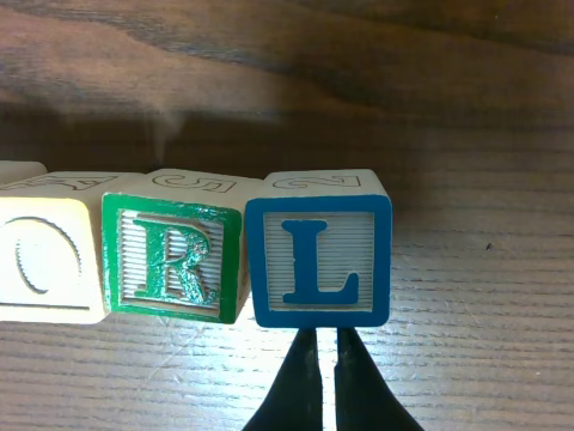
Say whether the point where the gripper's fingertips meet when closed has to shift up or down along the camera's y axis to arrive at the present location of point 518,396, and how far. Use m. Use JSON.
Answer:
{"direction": "down", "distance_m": 0.024}

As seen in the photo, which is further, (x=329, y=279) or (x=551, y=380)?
(x=551, y=380)

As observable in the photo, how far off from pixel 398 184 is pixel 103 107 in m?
0.084

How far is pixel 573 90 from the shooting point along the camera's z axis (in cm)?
9.4

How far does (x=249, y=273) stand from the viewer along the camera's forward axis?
9.1 centimetres

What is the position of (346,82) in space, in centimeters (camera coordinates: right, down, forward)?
(1.6, -3.5, 10.0)

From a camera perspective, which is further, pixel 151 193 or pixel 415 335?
pixel 415 335

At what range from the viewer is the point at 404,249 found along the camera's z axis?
0.110 metres

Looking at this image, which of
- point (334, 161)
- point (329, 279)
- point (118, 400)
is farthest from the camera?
point (118, 400)

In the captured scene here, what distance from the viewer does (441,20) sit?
9.3cm

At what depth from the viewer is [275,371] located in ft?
0.415

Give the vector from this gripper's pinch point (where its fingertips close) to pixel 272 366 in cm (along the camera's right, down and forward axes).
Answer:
(-1.2, 1.4, 3.1)

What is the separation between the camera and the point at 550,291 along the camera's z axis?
109 mm

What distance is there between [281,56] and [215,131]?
0.086ft

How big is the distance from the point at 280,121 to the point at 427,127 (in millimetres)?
39

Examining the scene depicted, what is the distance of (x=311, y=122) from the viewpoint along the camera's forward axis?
0.104m

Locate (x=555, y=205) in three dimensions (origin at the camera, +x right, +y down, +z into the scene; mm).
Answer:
(75, -3, 102)

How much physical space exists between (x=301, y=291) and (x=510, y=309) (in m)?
0.071

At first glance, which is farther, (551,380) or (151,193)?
(551,380)

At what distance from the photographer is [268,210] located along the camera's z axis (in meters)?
0.080

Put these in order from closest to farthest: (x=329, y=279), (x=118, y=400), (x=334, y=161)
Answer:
(x=329, y=279) → (x=334, y=161) → (x=118, y=400)

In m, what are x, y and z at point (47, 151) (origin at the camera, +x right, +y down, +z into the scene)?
(-0.068, -0.018, 0.114)

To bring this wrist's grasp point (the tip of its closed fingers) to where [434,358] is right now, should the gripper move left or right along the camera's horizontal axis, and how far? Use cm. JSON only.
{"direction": "right", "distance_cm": 4.0}

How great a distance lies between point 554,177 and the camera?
0.100m

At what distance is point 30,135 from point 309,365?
100 mm

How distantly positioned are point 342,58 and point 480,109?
3.8 cm

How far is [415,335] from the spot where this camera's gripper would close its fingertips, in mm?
40
